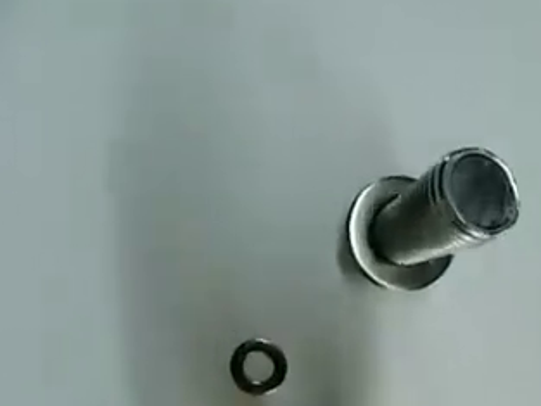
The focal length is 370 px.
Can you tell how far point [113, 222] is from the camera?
0.129 meters, roughly.

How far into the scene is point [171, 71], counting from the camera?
Point [171, 71] sits about 0.145 meters away.

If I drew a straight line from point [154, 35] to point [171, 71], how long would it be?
Somewhere around 0.026 meters.

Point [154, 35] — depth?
About 0.152 meters from the camera.

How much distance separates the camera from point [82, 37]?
Approximately 0.156 meters.

